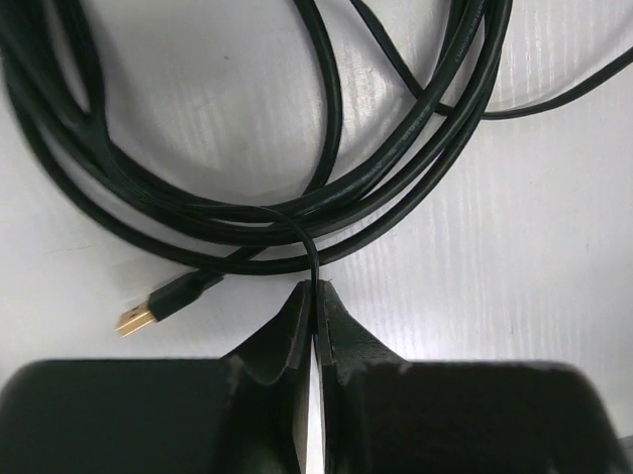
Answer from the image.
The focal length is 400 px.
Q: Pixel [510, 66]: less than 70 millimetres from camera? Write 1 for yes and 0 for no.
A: 0
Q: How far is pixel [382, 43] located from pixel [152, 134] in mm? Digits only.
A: 80
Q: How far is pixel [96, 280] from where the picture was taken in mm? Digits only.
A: 144
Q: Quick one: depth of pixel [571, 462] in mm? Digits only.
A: 29
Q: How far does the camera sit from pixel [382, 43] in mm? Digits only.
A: 128
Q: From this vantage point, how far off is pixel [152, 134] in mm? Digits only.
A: 131
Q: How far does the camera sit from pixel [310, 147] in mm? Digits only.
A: 139
